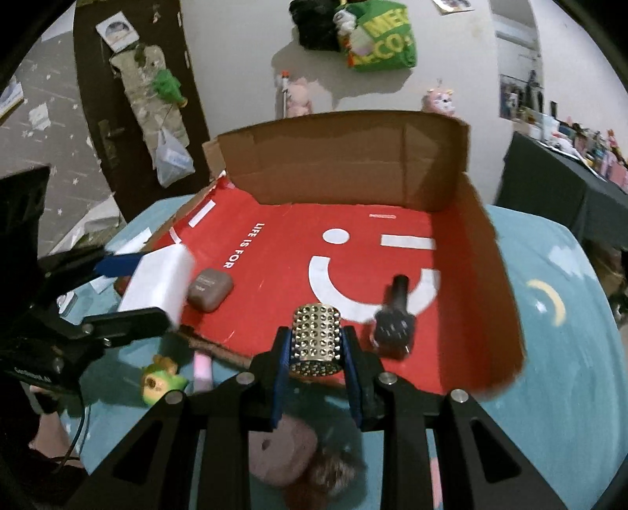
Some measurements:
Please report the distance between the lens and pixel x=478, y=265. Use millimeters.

172

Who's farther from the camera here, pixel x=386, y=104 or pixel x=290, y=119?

pixel x=386, y=104

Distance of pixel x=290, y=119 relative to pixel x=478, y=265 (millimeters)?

279

